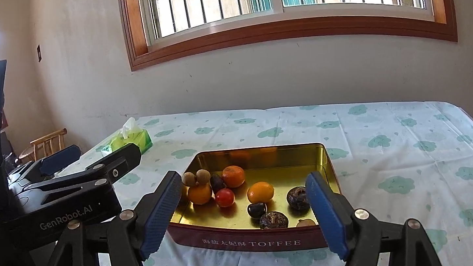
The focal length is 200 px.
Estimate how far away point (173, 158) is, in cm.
47.2
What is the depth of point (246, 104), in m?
0.82
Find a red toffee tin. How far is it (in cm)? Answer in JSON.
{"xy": [254, 242], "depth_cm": 20.7}
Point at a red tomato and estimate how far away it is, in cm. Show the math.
Position in the image: (225, 197)
Edge pixels: (215, 198), (235, 198)
Apparent size = 235 - 215 = 20 px
Real size: about 3.1 cm
Depth = focal length * real size / apparent size = 200 * 3.1 / 20 = 31.0 cm
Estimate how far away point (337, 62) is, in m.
0.64
